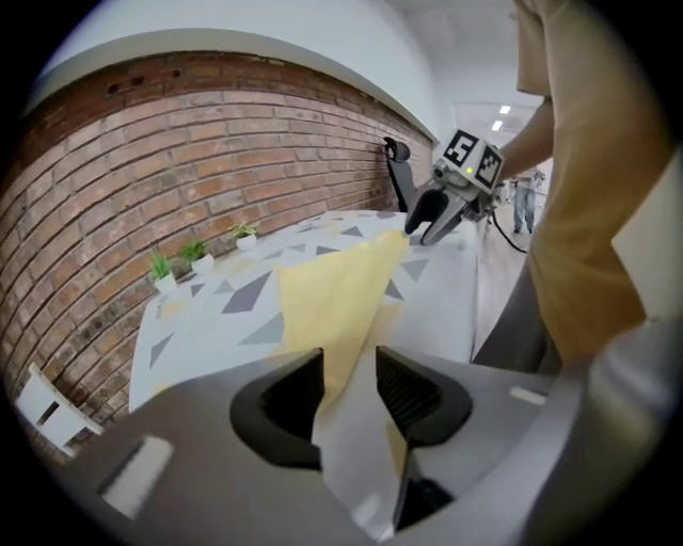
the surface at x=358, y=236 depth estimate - 40.8cm
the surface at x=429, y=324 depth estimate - 15.5cm
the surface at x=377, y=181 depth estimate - 99.6cm
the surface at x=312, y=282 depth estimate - 25.5cm
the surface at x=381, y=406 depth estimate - 9.9cm
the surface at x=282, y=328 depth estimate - 17.9cm
